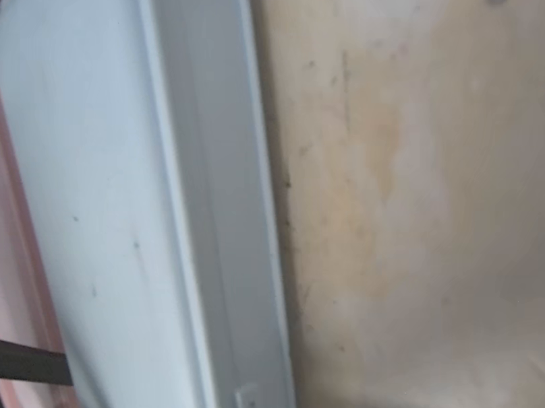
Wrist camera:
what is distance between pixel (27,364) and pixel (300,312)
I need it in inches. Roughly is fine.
5
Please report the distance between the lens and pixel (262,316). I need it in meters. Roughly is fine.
0.09
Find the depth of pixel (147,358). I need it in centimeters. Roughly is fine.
10
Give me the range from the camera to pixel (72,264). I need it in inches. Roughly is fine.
5
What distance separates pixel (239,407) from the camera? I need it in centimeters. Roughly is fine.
8
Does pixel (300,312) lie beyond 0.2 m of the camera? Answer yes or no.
no
